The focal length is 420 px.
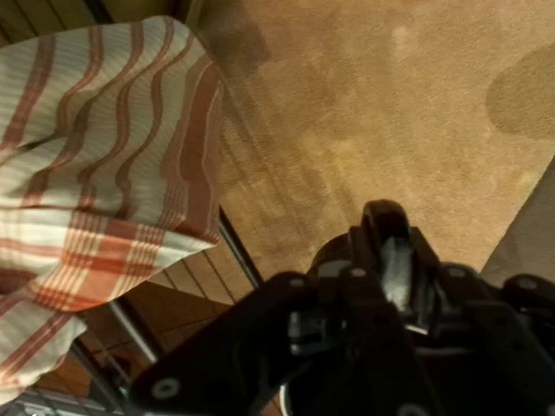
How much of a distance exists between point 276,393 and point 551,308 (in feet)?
0.244

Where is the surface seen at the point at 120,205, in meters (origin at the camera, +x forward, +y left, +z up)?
(0.285, 0.102, 0.001)

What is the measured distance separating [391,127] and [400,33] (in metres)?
0.105

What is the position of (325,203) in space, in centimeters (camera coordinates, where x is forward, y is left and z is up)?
(56.0, -6.5, 0.6)

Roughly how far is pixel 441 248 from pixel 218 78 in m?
0.355

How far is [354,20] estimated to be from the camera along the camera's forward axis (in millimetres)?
462

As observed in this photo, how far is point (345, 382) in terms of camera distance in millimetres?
86

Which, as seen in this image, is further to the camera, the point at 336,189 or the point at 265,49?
the point at 336,189

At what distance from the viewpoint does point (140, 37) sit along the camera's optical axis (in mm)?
318

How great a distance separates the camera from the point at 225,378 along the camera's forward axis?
0.088 m

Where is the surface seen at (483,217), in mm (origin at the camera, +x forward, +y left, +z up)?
(523, -261, -12)

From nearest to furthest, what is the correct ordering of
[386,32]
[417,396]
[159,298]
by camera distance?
[417,396] → [386,32] → [159,298]

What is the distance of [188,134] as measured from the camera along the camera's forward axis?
0.400m

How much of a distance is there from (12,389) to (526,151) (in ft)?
1.739

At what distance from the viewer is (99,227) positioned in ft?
0.882

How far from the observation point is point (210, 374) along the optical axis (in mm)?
87

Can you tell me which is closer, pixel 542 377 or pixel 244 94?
pixel 542 377

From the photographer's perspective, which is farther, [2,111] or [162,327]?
[162,327]

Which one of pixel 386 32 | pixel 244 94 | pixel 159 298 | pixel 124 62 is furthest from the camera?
pixel 159 298

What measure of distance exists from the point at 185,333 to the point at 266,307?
25.81 inches

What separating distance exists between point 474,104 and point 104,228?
16.15 inches

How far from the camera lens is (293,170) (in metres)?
0.550

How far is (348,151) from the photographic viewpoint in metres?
0.524
